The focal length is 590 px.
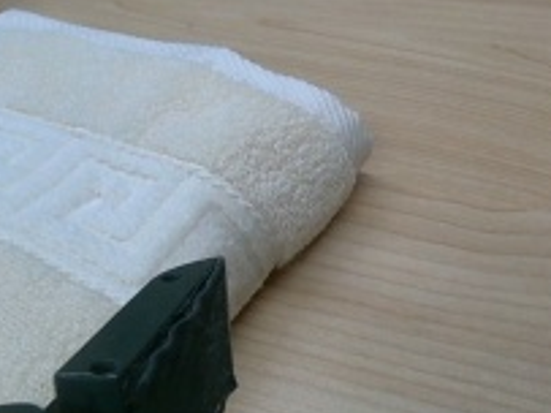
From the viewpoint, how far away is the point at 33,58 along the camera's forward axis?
22.7 cm

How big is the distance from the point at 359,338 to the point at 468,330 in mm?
31

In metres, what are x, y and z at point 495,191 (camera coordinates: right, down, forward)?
(0.075, -0.005, 0.192)

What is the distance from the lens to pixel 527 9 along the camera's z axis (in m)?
0.267

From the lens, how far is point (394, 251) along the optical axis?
0.602ft

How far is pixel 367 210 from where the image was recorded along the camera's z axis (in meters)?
0.199

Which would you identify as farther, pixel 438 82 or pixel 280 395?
pixel 438 82

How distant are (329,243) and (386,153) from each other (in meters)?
0.046

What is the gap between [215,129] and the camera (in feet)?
0.584

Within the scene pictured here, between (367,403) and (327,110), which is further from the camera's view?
(327,110)

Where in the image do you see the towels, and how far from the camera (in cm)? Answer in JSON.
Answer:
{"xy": [14, 216], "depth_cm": 17.2}

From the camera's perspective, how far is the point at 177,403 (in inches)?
3.06

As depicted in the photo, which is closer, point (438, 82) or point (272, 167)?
point (272, 167)

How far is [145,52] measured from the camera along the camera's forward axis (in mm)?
213

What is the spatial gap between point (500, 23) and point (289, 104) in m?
0.136

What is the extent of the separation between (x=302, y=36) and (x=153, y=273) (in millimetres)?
171

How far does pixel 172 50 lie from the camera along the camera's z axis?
0.707 ft

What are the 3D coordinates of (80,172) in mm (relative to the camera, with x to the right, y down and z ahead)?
(-54, -9, 181)
